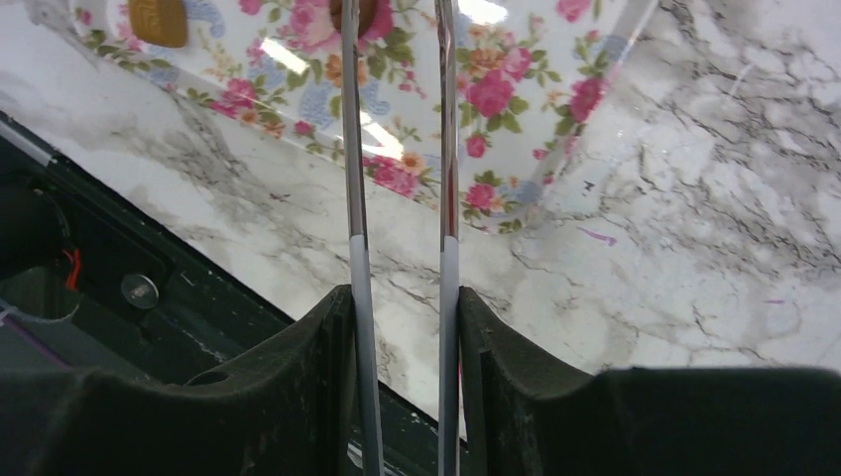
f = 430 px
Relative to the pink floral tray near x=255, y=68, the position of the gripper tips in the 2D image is lower.
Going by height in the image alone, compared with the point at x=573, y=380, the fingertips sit higher.
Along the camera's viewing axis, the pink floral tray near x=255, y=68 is 26cm out.
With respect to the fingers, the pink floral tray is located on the left.
